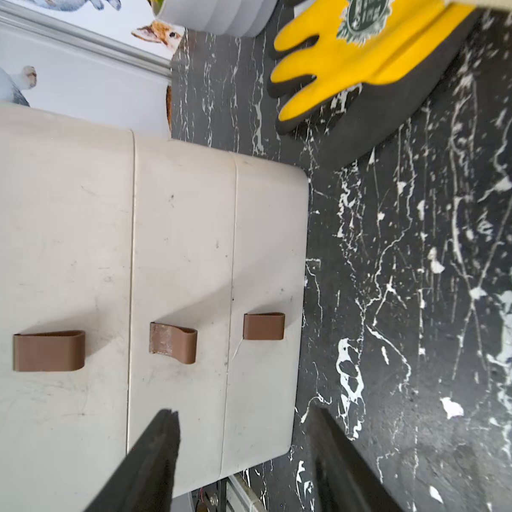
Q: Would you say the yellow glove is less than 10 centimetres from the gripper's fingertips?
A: No.
